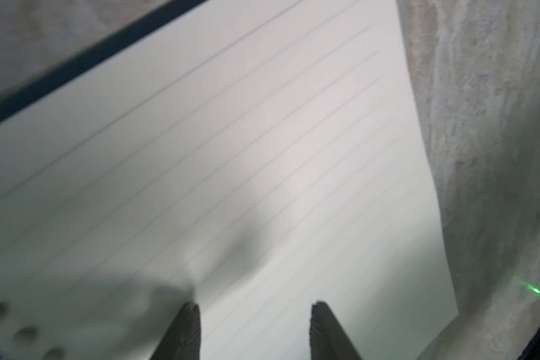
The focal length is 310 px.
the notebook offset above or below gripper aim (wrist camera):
Up 3.8 cm
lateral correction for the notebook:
Left 1.1 cm
